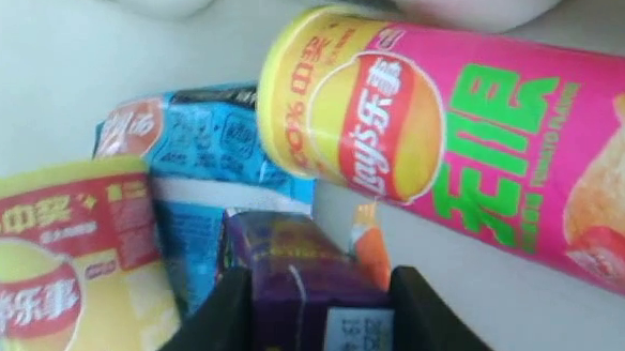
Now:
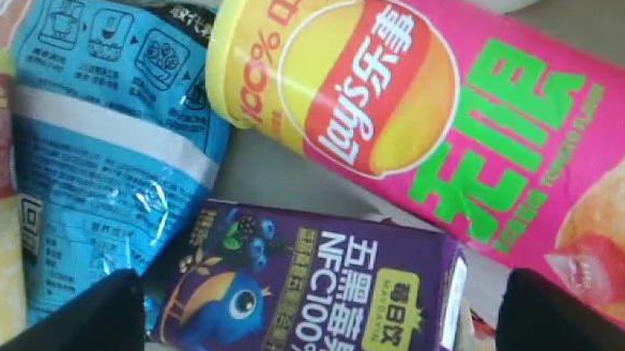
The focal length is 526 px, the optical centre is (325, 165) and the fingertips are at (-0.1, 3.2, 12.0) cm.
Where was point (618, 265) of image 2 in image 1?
out of view
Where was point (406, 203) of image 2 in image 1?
[440, 220]
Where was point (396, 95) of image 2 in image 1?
[396, 132]
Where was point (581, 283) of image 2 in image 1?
[609, 273]
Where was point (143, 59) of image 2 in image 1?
[227, 138]
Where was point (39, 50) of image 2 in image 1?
[170, 153]
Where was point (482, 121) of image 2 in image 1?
[469, 140]
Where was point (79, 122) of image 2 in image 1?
[193, 196]
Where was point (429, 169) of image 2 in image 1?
[441, 189]
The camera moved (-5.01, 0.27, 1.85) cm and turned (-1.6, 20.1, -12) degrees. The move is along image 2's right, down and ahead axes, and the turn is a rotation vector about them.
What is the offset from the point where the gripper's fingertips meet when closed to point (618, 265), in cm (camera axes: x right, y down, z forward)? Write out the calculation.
Match in image 1: out of view, so can't triangulate
Depth ≈ 12.4 cm
Right of the camera = (x − centre x) × depth ÷ focal length = (618 − 325) × 12.4 ÷ 526 = 6.9 cm
Down from the camera = (y − centre y) × depth ÷ focal length = (265 − 165) × 12.4 ÷ 526 = 2.4 cm
Offset = (right, down, depth) − fingertips = (6.9, 2.4, 12.4) − (-0.1, 3.2, 12.0) = (7.0, -0.8, 0.4) cm
Between the fingers? no
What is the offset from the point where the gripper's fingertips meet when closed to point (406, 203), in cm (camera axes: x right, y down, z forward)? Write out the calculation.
Match in image 1: (440, 220)
Lens distortion: small
Without the rotation = (440, 220) rotated by (1.6, -20.1, 12) degrees = (242, 208)
Shift in x = 242 − 406 = -164 px
Pixels from centre = 242 − 325 = -83 px
Depth = (focal length × move right − pixels from centre × move ahead) ÷ shift = (526 × (-5.01) − (-83) × 1.85) ÷ (-164) = (-2635.26 − (-153.55)) ÷ (-164) = -2481.71 ÷ (-164) = 15.1 cm
Right of the camera = (x − centre x) × depth ÷ focal length = (406 − 325) × 15.1 ÷ 526 = 2.3 cm
Down from the camera = (y − centre y) × depth ÷ focal length = (203 − 165) × 15.1 ÷ 526 = 1.1 cm
Offset = (right, down, depth) − fingertips = (2.3, 1.1, 15.1) − (-0.1, 3.2, 12.0) = (2.4, -2.1, 3.1) cm
Between the fingers? no
